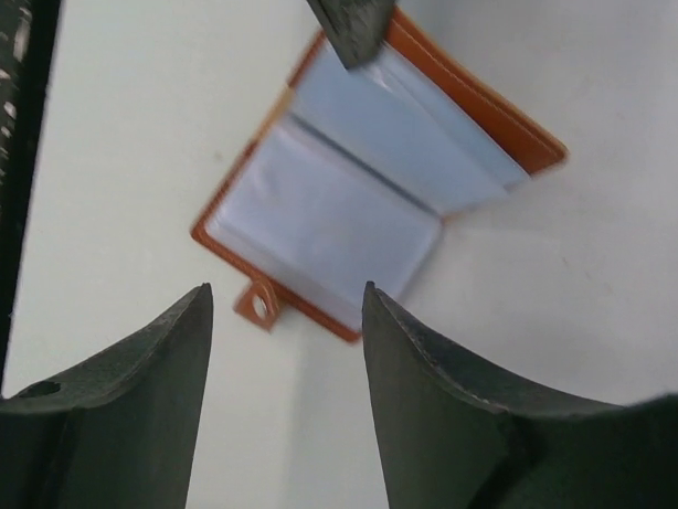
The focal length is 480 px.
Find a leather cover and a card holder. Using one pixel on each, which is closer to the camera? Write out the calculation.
Leather cover: at (532, 147), depth ≈ 17.3 cm
Card holder: at (389, 145), depth ≈ 19.8 cm
Compare the depths: 17.3 < 19.8
Closer: leather cover
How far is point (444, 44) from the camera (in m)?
0.253
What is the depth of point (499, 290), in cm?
25.9
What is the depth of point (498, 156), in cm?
17.5
